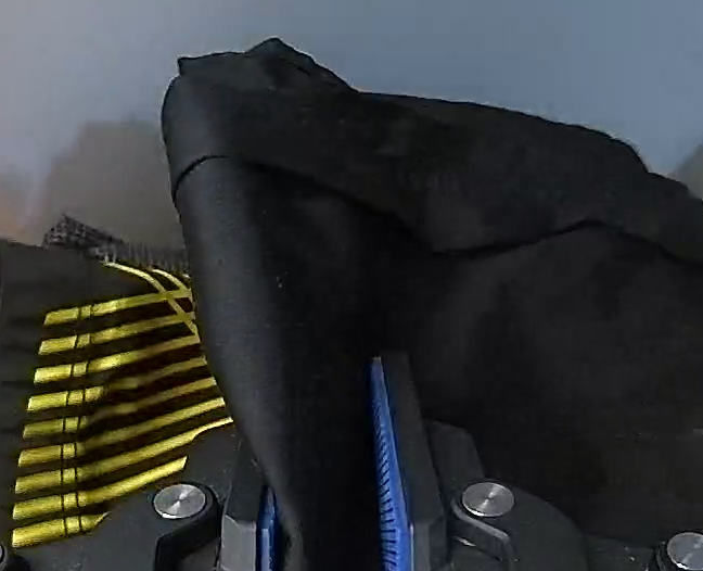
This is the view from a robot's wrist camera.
the point at column 401, row 250 depth value: 15 cm
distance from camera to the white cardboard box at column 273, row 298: white cardboard box not visible
farther object (the point at column 296, row 201 | the point at column 528, row 9): the point at column 528, row 9
